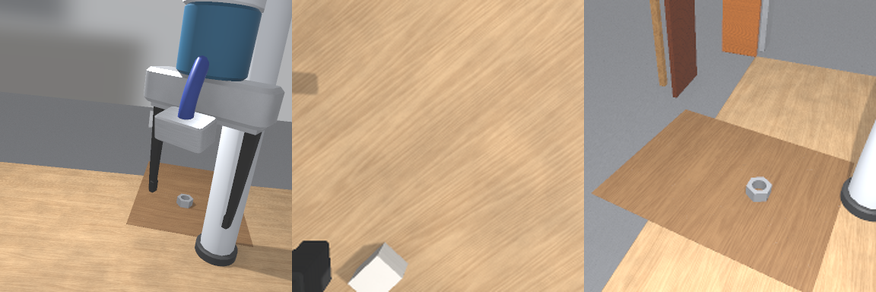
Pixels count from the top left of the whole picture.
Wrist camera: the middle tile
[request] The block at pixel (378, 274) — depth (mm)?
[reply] I'd say 356 millimetres.
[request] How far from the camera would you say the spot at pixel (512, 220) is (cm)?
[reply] Close to 35.9 centimetres.
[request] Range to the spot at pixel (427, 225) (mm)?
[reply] Estimated at 368 millimetres.
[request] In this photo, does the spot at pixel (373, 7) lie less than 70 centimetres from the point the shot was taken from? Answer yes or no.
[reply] yes
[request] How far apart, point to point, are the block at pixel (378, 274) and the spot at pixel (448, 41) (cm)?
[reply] Somewhere around 18.1 centimetres.
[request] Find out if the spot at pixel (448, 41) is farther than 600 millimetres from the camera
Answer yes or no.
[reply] no
